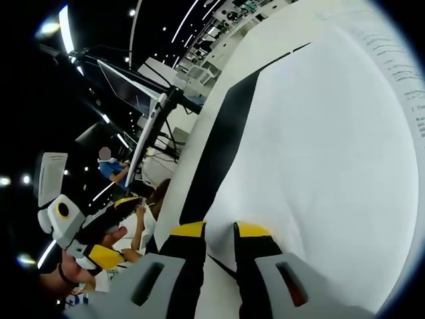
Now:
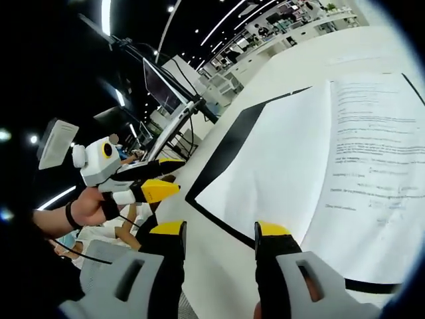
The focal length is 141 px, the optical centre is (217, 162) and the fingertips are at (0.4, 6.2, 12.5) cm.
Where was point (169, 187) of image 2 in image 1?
[114, 256]
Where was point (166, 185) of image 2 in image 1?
[111, 254]
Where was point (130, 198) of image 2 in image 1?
[88, 265]
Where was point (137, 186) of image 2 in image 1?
[87, 254]
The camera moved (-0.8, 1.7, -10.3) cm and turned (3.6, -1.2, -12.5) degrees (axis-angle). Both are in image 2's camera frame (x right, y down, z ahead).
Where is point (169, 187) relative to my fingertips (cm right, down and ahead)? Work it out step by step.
Match in image 1: (114, 256)
Lens distortion: too large to triangulate
Depth by eye ≈ 15.6 cm
Right of the camera ≈ -5.7 cm
Down from the camera ≈ 3.0 cm
Offset = (right, down, depth) - fingertips = (-5.7, 3.0, 15.6) - (0.4, 6.2, 12.5) = (-6.1, -3.2, 3.1) cm
Between the fingers? no
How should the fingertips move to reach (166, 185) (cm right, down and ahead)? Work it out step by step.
Match in image 1: (111, 254)
Lens distortion: too large to triangulate
Depth by eye ≈ 15.5 cm
Right of the camera ≈ -6.0 cm
Down from the camera ≈ 2.7 cm
Offset = (right, down, depth) - fingertips = (-6.0, 2.7, 15.5) - (0.4, 6.2, 12.5) = (-6.4, -3.5, 3.0) cm
Between the fingers? no
